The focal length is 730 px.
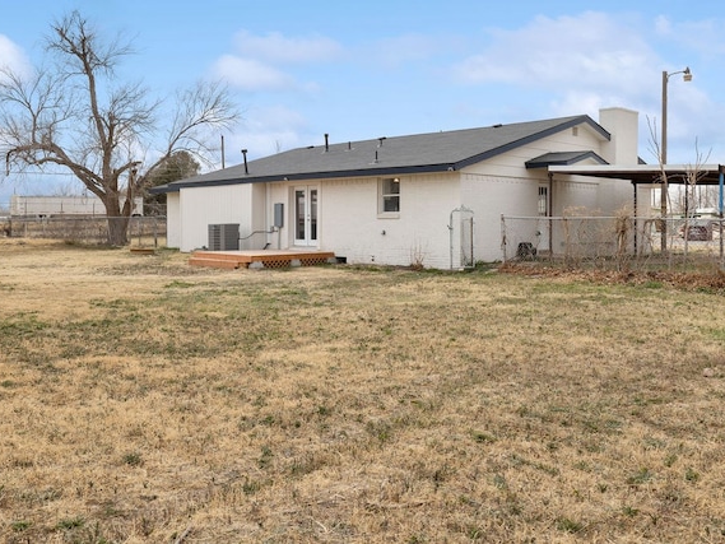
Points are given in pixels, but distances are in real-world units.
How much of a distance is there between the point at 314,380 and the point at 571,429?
2.27 m

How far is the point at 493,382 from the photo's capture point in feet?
20.0

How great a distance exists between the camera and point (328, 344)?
25.6 feet

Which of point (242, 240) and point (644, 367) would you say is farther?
point (242, 240)

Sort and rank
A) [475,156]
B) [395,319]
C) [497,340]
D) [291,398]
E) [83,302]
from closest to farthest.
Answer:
[291,398]
[497,340]
[395,319]
[83,302]
[475,156]

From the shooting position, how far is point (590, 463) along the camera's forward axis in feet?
13.7

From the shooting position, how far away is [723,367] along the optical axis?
21.8 ft

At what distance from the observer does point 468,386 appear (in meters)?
5.94

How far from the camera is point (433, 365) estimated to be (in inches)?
267

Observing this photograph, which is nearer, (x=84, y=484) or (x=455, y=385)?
(x=84, y=484)

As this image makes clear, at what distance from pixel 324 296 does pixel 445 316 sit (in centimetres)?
303

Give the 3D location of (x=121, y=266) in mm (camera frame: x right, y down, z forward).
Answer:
(-6434, -136, 19590)

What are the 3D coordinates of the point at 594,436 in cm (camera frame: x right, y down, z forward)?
(148, 105, 465)

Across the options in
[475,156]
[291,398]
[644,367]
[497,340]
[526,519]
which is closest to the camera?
[526,519]

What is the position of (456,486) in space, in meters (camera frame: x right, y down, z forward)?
(0.50, 1.13, 3.84)

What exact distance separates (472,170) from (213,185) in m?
9.80

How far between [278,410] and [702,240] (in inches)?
602

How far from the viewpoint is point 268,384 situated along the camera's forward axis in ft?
19.9

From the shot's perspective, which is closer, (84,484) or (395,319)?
(84,484)

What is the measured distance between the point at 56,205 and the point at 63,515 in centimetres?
6509

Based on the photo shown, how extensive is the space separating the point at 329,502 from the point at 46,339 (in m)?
5.58

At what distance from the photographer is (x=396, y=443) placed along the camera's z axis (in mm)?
4529

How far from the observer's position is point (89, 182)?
3299 centimetres
